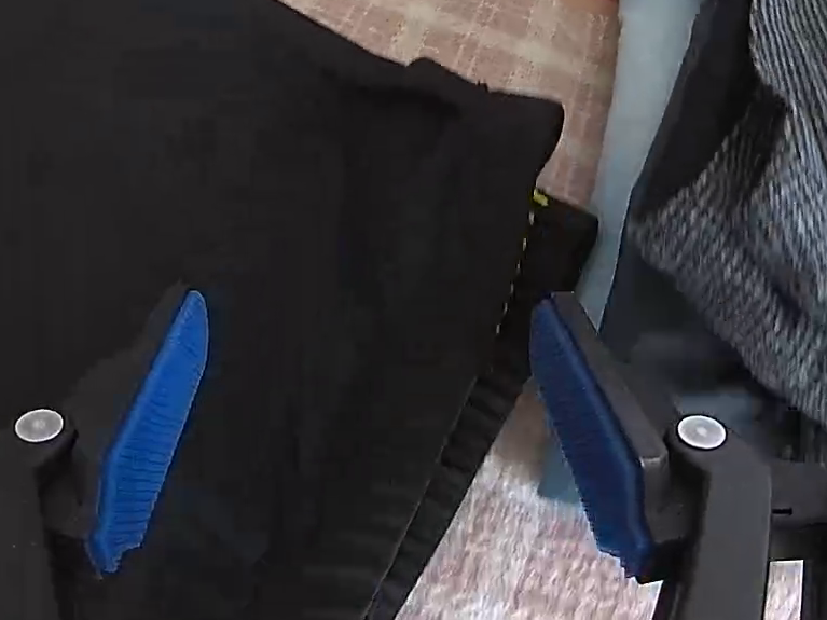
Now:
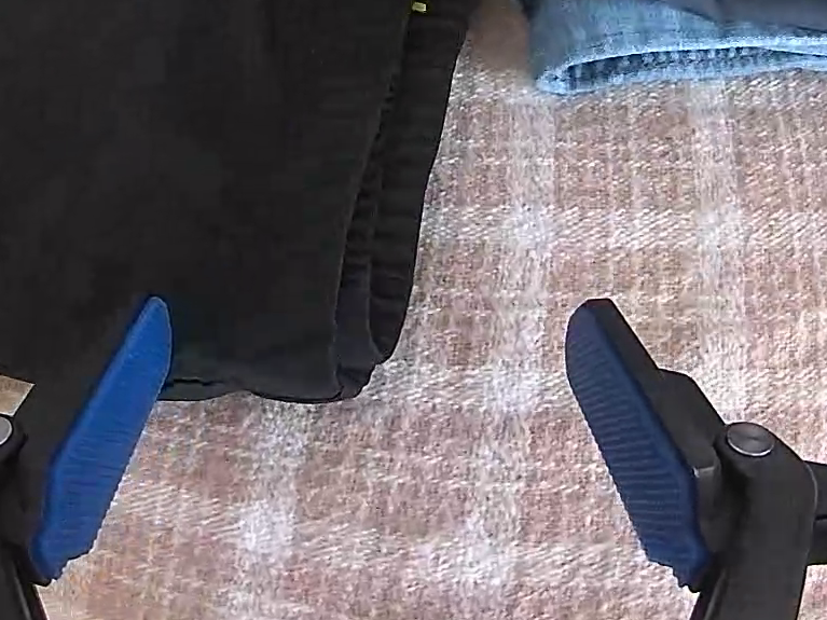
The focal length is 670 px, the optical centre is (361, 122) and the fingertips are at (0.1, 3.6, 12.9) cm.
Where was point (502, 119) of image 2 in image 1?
[496, 511]
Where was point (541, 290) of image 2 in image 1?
out of view
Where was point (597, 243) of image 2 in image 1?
out of view
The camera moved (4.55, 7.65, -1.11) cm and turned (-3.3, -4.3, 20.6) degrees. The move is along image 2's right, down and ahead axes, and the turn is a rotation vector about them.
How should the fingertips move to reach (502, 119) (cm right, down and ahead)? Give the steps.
Same point in image 1: (496, 511)
Lens distortion: too large to triangulate
Estimated depth ≈ 17.0 cm
Right of the camera = (x - centre x) · depth / focal length = (502 - 361) · 17.0 / 670 = 3.6 cm
Down from the camera = (y - centre y) · depth / focal length = (119 - 122) · 17.0 / 670 = -0.1 cm
Offset = (right, down, depth) - fingertips = (3.6, -0.1, 17.0) - (0.1, 3.6, 12.9) = (3.5, -3.7, 4.1) cm
If I closed now, would that point be between the fingertips? no
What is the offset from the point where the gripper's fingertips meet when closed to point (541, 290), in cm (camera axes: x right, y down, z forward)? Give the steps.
Same point in image 1: out of view, so can't triangulate
Estimated depth ≈ 14.4 cm
Right of the camera ≈ 4.1 cm
Down from the camera ≈ 3.8 cm
Offset = (right, down, depth) - fingertips = (4.1, 3.8, 14.4) - (0.1, 3.6, 12.9) = (4.0, 0.2, 1.5) cm
If I closed now, would that point be between the fingertips? maybe
